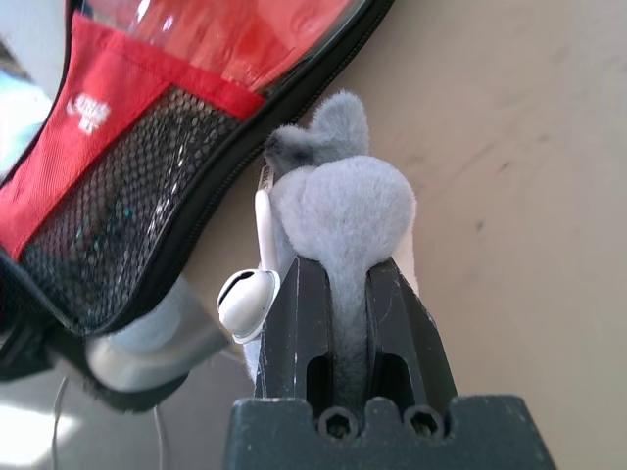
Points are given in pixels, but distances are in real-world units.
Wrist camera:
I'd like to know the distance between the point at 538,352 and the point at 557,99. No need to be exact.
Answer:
10 centimetres
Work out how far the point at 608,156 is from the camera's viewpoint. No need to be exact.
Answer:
14 centimetres
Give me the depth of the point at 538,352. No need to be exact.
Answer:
14 centimetres
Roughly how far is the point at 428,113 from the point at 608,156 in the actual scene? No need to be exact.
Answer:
7 centimetres
